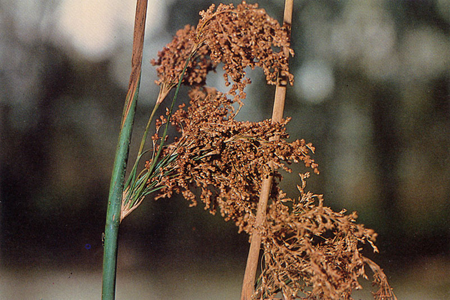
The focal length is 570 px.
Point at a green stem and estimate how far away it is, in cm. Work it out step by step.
Pixel: (166, 128)
Edges: (141, 194), (194, 48)
Size in pixels = √((194 - 141)² + (194 - 48)²) = 155 px
Actual size ≈ 6.5 cm
Depth = focal length · actual size / size in pixels = 570 · 6.5 / 155 = 23.9 cm
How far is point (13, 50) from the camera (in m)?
0.278
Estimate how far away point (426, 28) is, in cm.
28.5
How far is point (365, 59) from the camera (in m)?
0.282
